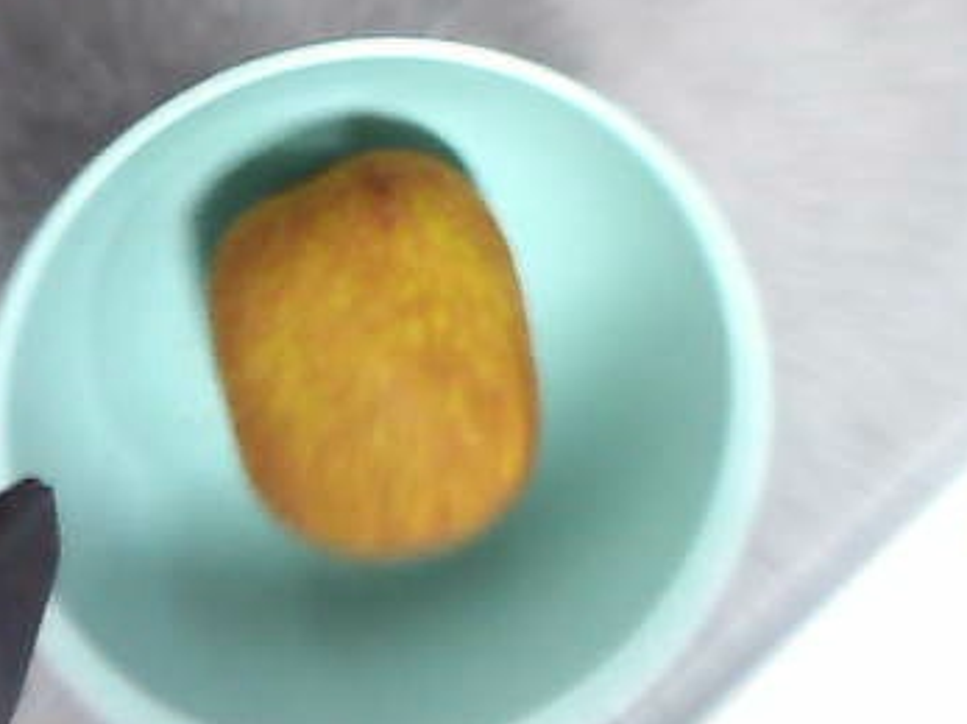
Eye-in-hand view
Would you mind estimating how wide the orange-brown fruit is?

Approximately 5.2 cm.

